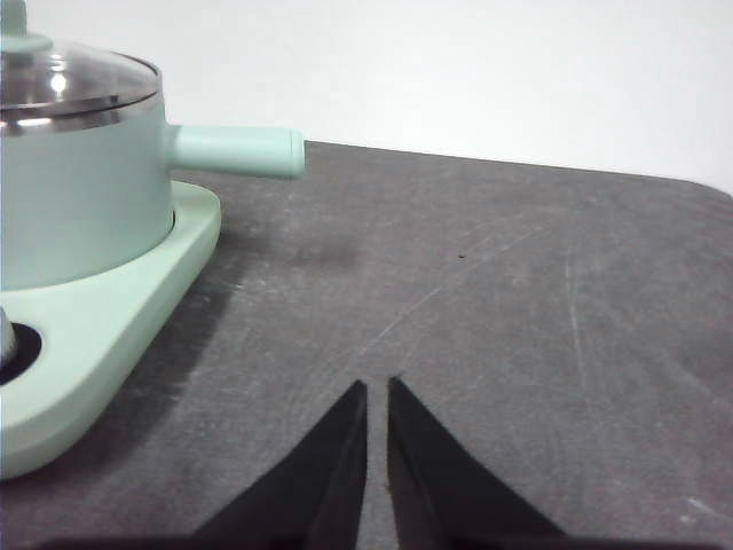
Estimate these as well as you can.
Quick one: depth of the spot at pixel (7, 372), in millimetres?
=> 214
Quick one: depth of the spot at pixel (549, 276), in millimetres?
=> 449
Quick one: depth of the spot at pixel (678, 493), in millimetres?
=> 266
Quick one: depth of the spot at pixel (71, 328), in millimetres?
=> 245
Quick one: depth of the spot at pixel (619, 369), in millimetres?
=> 349
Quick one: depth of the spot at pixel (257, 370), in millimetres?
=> 313
